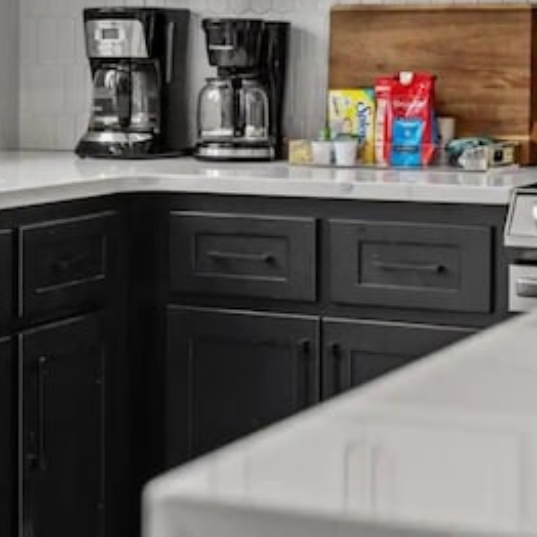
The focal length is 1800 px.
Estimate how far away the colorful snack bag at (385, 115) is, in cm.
389.5
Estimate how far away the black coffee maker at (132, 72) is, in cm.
412.5
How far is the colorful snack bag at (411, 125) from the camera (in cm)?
385.2
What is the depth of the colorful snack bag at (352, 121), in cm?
394.5
